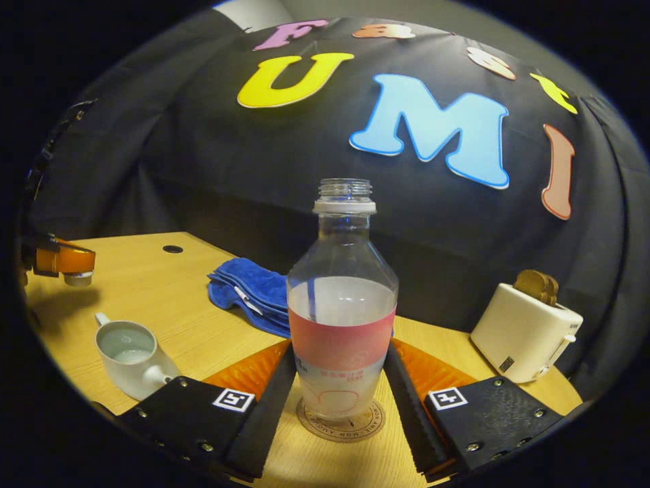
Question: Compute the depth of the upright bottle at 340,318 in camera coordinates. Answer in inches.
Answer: 3.4 in

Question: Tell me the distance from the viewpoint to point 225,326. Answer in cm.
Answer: 25.9 cm

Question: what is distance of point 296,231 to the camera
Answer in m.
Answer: 0.500 m

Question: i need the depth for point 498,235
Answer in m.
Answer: 0.357 m

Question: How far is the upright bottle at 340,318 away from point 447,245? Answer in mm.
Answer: 396 mm

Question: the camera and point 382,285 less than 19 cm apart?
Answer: Yep

